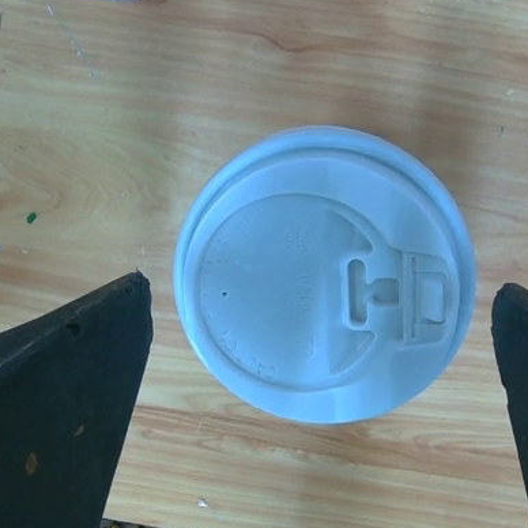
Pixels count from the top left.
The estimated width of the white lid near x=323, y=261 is 8.4cm.
